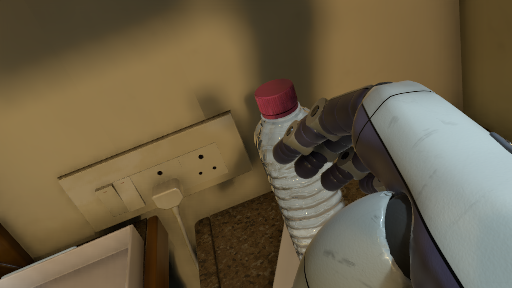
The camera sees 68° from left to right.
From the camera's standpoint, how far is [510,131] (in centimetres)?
46.2

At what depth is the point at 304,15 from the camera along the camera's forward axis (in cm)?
43.2

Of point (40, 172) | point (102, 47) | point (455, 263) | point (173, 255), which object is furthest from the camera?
point (173, 255)

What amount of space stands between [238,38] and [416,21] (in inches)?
8.63

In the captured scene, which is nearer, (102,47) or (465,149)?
(465,149)

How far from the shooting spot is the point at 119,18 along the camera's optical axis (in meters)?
0.394

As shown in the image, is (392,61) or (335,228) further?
(392,61)

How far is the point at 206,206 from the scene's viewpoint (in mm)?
526

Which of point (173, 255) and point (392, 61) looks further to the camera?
point (173, 255)

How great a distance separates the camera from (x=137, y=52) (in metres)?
0.413

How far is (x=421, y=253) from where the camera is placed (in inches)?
3.17

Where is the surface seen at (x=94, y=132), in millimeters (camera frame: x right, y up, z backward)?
(-188, 13, -445)

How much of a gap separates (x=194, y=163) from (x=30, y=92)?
7.72 inches

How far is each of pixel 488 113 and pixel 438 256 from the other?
1.614ft

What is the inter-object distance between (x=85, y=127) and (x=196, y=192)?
0.158m

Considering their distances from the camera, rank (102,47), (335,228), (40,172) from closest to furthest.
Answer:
(335,228)
(102,47)
(40,172)

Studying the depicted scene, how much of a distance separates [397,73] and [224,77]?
0.224 metres

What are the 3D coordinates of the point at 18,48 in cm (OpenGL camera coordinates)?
(-24.1, 9.7, -38.8)

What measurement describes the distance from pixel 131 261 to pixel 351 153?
11.62 inches

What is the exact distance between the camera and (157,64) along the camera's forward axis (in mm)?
423

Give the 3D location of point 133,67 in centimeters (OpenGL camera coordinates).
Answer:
(-13.5, 8.4, -42.0)

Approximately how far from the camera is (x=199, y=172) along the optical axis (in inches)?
19.48

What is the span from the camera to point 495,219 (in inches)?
2.83
